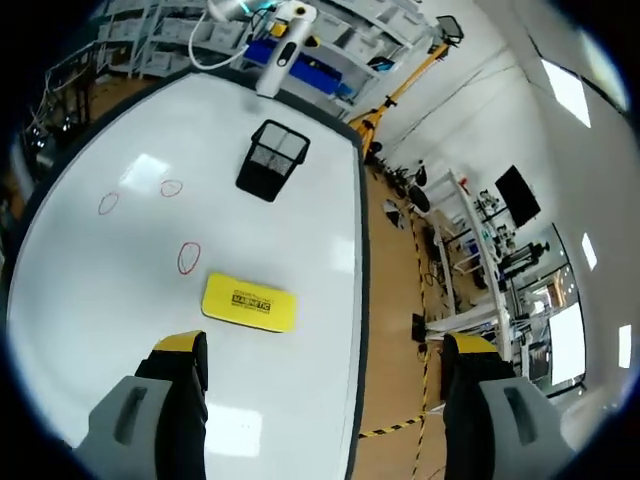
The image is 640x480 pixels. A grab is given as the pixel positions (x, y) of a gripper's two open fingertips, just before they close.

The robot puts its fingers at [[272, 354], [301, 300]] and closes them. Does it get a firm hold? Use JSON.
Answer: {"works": false, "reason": "slips"}

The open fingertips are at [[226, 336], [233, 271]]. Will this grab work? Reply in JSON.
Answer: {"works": true}

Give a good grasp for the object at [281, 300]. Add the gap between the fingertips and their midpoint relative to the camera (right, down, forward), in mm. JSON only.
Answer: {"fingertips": [[242, 336], [252, 280]], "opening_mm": 71, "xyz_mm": [-93, 75, 233]}

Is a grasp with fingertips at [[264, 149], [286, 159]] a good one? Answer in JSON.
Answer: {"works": false, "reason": "misses"}

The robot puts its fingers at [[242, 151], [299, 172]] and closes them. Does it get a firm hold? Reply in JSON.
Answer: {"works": true}

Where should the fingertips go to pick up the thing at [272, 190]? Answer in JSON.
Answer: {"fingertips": [[249, 140], [301, 166]]}

